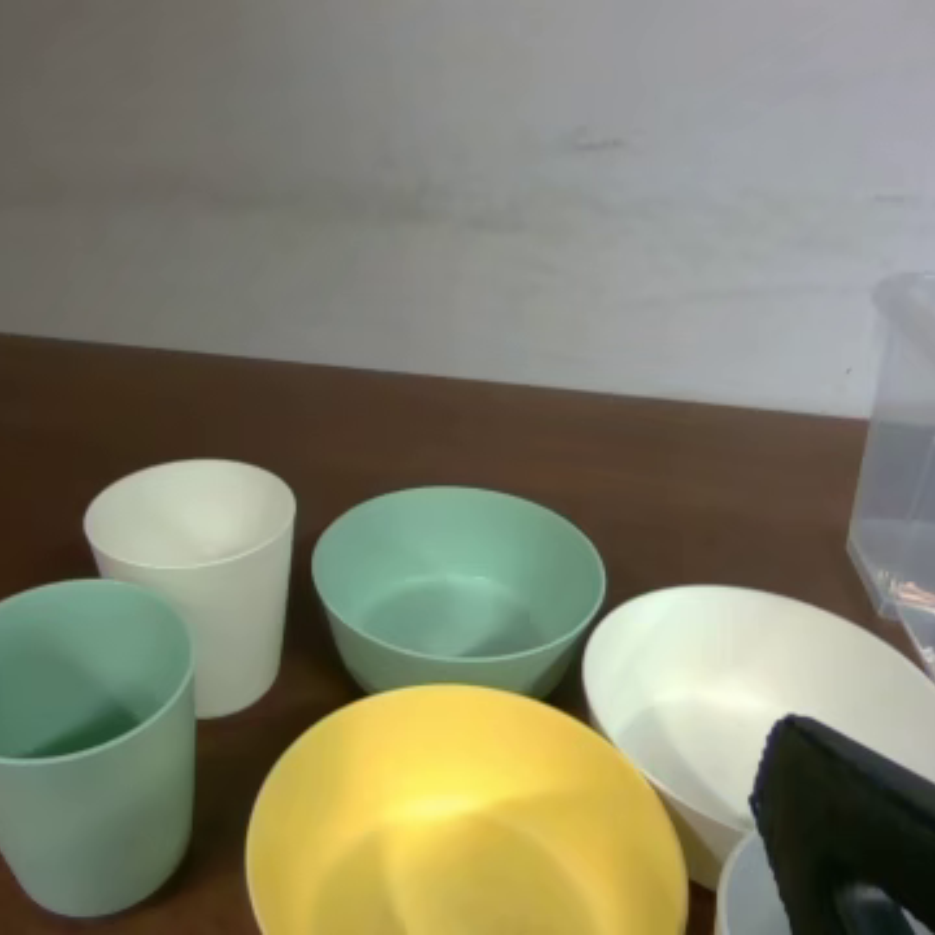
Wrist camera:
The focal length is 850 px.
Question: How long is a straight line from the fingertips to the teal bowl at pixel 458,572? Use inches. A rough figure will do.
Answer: 13 in

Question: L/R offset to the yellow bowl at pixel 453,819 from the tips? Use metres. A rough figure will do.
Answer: 0.03 m right

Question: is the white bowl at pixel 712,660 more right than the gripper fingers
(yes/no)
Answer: yes

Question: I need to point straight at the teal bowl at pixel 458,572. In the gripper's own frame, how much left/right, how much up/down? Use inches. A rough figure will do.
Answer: 2 in right and 6 in down

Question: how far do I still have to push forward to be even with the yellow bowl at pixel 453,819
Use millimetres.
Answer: 135 mm

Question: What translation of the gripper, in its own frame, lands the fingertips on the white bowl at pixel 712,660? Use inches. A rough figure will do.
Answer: 6 in right, 6 in down and 8 in forward

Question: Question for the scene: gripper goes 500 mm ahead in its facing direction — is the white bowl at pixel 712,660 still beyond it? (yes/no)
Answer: no

